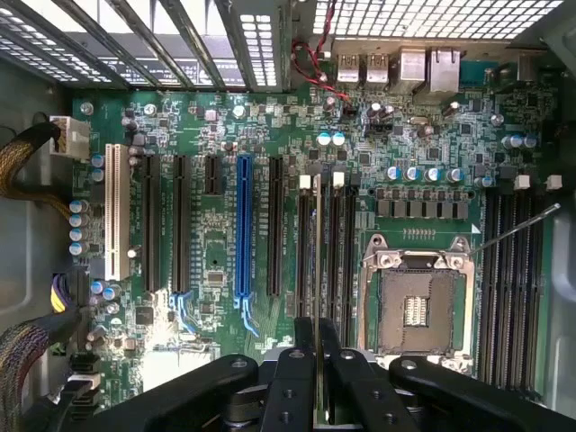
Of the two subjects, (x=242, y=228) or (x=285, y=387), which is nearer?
(x=285, y=387)

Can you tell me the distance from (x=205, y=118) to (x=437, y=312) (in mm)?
201

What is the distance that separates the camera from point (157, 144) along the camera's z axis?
233mm

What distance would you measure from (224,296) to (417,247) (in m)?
0.133

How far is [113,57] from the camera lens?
0.184m

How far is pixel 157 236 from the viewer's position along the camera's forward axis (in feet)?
0.759

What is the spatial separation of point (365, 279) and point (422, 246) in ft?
0.144

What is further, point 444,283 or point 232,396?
point 444,283

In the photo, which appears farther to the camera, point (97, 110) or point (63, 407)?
point (97, 110)

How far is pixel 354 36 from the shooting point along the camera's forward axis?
0.638ft

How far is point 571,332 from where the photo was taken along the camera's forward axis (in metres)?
0.222

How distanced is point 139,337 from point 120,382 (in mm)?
35

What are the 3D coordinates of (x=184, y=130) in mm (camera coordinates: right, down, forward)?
(-67, -59, 233)

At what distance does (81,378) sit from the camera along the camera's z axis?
0.232m

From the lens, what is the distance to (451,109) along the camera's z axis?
222mm

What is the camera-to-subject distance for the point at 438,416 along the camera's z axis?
3.61 inches

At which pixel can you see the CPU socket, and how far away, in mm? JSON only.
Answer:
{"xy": [417, 305], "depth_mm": 236}

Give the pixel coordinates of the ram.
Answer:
[319,251]

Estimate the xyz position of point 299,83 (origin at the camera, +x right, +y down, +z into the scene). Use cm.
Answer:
(0.8, -8.9, 22.9)
